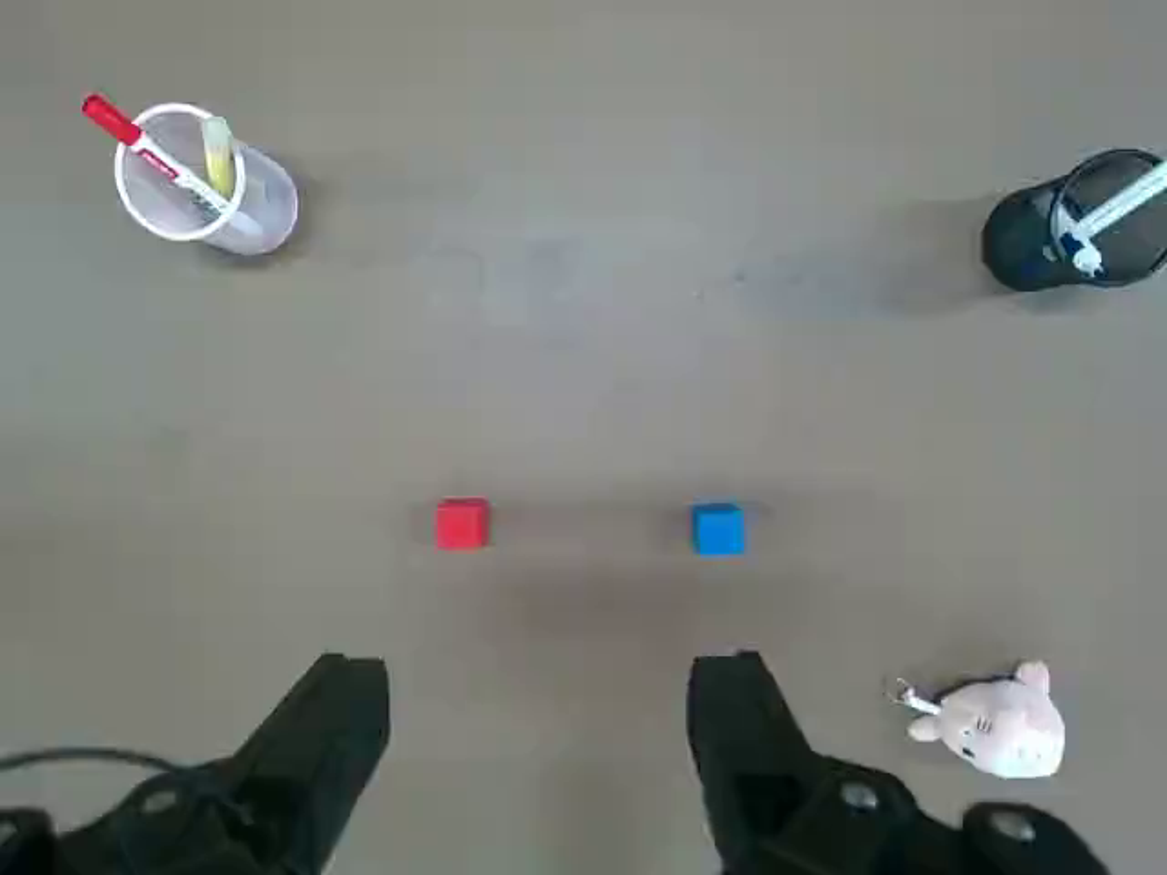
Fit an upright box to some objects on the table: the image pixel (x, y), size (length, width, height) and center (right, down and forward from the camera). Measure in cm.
1. white plush toy keychain: [1005, 728]; [12.9, 7.2, 6.0]; [33.7, 23.9, 58.3] cm
2. blue cube: [719, 529]; [4.1, 3.7, 4.0]; [11.0, 7.3, 58.0] cm
3. red cube: [462, 524]; [4.1, 3.8, 3.7]; [-9.9, 6.9, 58.6] cm

